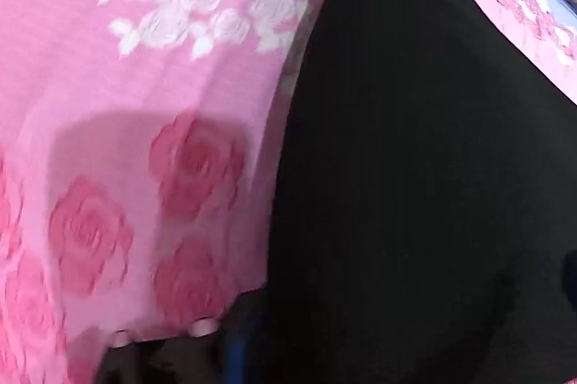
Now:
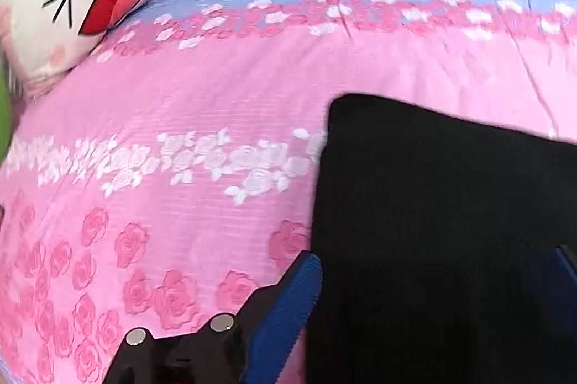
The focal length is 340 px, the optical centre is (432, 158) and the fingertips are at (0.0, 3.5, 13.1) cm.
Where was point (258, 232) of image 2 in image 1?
[139, 116]
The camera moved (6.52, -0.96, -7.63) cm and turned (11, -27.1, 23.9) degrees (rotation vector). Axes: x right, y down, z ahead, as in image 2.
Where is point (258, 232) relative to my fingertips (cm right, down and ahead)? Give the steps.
In image 1: (139, 116)
Lens distortion: too large to triangulate
Depth by eye ~ 19.6 cm
Right of the camera ~ -11.2 cm
Down from the camera ~ 4.7 cm
Offset = (right, down, depth) - fingertips = (-11.2, 4.7, 19.6) - (0.0, 3.5, 13.1) = (-11.2, 1.2, 6.5) cm
Between the fingers? no
